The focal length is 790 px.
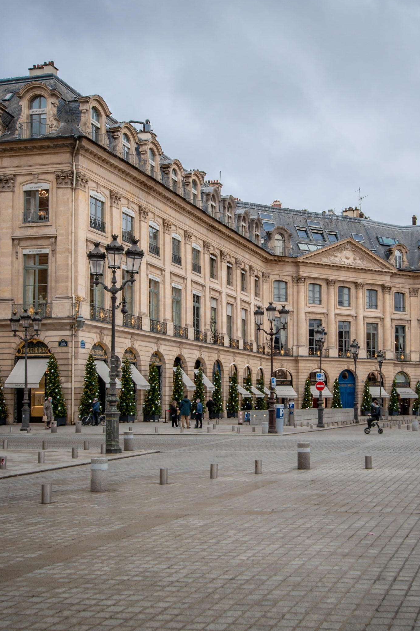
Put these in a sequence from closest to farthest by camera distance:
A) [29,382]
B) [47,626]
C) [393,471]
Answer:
1. [47,626]
2. [393,471]
3. [29,382]

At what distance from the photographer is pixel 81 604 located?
717cm

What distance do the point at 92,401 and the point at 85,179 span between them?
1223 cm

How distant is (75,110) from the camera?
45236 mm

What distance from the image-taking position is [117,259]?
28844mm

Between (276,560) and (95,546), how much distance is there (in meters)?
2.36

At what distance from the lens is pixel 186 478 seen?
678 inches

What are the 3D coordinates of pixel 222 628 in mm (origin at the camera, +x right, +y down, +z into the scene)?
(103, 2512, 6370)

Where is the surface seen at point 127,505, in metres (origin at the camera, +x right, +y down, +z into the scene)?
(-1.37, 3.16, 13.15)

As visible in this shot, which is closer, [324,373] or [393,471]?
[393,471]

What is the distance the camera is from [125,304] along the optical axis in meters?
35.8

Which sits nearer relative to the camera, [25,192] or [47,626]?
[47,626]

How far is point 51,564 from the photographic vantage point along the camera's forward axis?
8801 millimetres

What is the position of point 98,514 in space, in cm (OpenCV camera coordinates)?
(-173, 309, 1231)

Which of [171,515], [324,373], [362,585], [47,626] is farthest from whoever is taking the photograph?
[324,373]

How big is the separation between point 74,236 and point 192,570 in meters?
35.8

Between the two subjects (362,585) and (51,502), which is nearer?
(362,585)

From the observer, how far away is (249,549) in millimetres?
9396

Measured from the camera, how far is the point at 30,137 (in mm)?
44279

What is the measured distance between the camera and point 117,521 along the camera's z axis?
38.0 feet

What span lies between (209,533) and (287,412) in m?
40.5

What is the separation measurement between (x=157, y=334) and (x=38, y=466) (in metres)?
31.5

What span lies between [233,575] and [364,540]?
2.41 meters
